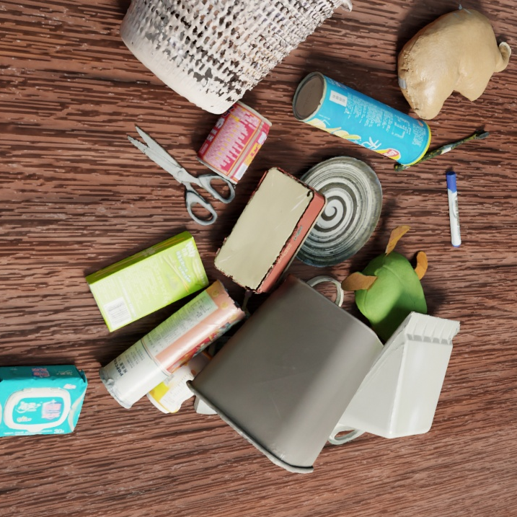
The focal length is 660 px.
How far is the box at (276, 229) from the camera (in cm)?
92.9
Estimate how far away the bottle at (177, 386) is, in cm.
99.4
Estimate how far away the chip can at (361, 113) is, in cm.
95.4
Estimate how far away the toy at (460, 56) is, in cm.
98.7
